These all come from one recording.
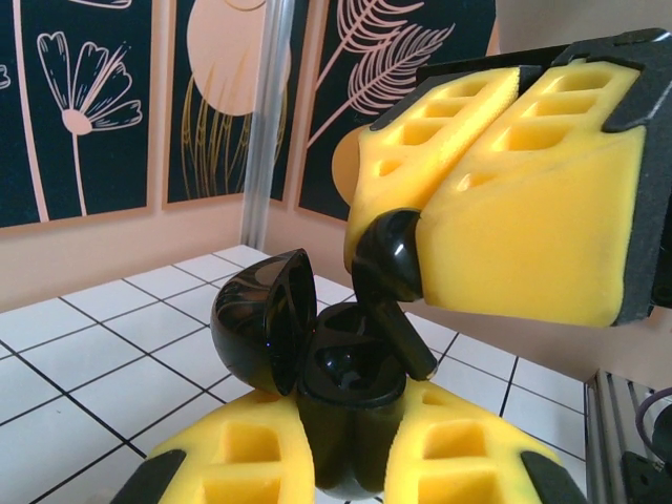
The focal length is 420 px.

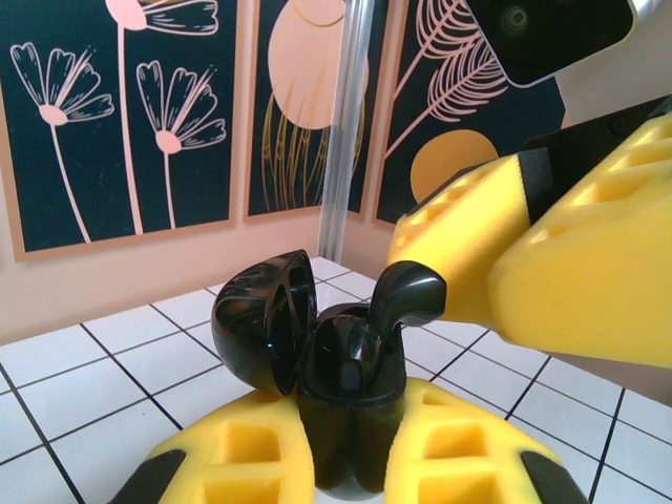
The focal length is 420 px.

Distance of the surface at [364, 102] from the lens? 0.850 meters.
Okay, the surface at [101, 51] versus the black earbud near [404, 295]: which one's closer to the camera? The black earbud near [404, 295].
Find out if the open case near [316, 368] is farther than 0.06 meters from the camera Yes.
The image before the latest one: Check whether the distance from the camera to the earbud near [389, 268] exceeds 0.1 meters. No.
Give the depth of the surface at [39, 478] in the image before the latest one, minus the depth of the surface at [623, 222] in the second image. 0.276 meters.
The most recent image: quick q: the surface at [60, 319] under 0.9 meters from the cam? Yes.
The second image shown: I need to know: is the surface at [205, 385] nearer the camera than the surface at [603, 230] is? No.
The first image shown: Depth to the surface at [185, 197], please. 0.773 meters.
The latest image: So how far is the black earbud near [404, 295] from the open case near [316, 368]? 0.027 meters.
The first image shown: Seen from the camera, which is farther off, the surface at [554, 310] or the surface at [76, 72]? The surface at [76, 72].
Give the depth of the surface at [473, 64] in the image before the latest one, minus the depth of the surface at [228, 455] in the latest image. 0.045 meters.
